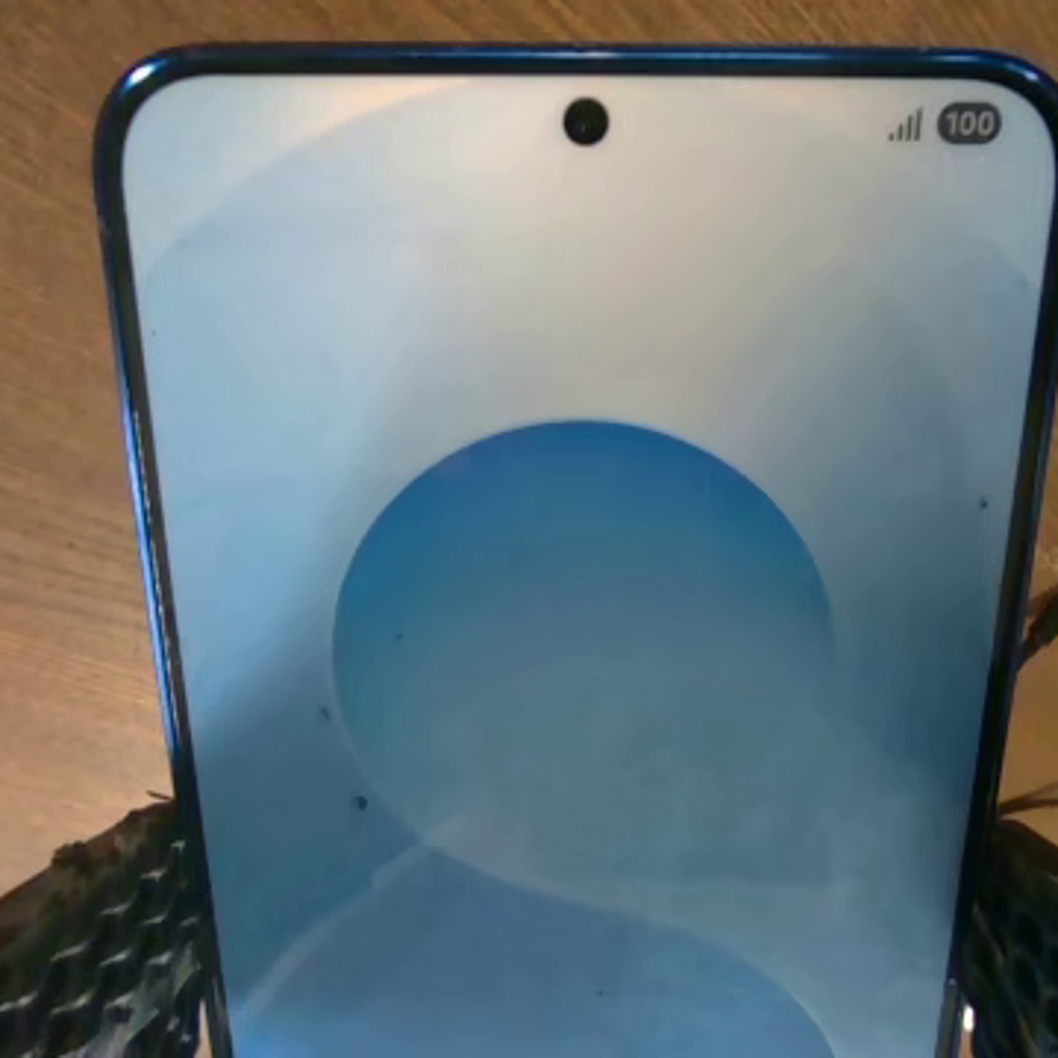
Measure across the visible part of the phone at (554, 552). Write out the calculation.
Actual size: about 7.7 cm
Edges: (145, 552), (1030, 552)
Size in pixels = 1030 - 145 = 885 px
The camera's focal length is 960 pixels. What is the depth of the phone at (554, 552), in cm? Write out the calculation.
Depth = focal length * actual size / size in pixels = 960 * 7.7 / 885 = 8.4 cm
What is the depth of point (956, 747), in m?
0.09
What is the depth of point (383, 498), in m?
0.08
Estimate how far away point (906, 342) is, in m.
0.08
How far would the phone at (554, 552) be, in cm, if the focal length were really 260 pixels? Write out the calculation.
Depth = focal length * actual size / size in pixels = 260 * 7.7 / 885 = 2.3 cm
